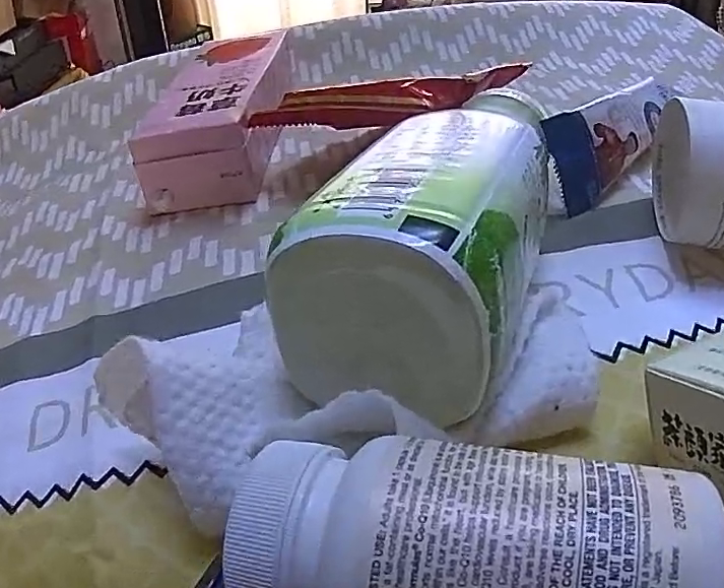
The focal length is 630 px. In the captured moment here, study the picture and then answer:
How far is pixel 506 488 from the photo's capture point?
0.093 meters

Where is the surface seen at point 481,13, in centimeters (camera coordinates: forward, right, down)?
(38.2, 7.2, -18.9)

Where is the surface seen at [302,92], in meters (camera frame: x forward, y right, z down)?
(0.241, -0.025, -0.081)

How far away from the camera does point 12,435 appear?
6.79 inches

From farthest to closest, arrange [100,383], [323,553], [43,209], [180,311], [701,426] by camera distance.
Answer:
[43,209]
[180,311]
[100,383]
[701,426]
[323,553]

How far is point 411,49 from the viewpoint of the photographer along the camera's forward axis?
36.3 centimetres

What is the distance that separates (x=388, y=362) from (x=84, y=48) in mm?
2293

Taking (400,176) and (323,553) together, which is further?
(400,176)

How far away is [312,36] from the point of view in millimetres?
364

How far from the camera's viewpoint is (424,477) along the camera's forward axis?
9.7 centimetres

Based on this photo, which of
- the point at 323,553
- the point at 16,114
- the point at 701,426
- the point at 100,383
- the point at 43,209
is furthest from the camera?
the point at 16,114

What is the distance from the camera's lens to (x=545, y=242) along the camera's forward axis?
8.41 inches

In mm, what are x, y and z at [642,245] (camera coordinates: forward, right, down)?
(210, 100, -20)

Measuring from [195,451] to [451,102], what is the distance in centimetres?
15.2

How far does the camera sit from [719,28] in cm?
176.7

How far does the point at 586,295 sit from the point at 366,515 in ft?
0.414

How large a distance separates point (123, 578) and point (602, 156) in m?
0.214

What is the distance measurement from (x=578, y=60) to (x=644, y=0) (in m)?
2.354

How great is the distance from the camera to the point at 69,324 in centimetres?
21.0

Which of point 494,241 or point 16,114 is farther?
point 16,114

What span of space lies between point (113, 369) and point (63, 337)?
0.077 meters

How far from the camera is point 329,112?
229mm

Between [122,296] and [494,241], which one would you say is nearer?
[494,241]
